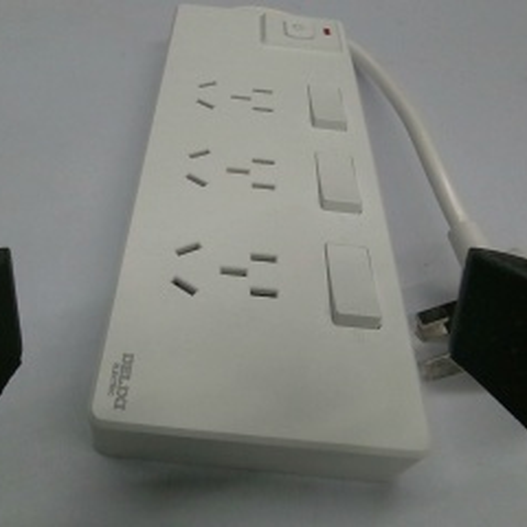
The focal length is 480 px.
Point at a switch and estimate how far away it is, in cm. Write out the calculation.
Pixel: (354, 299)
Edge pixels: (331, 288), (375, 284)
Size in the image = √((375 − 331)² + (288 − 284)²) = 44 px
Real size ≈ 1.4 cm
Depth = focal length × real size ÷ size in the image = 480 × 1.4 ÷ 44 = 15.3 cm
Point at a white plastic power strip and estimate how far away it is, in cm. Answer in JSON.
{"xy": [258, 372], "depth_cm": 12.6}
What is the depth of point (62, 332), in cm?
15.6
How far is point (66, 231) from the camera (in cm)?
18.1
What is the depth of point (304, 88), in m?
0.204
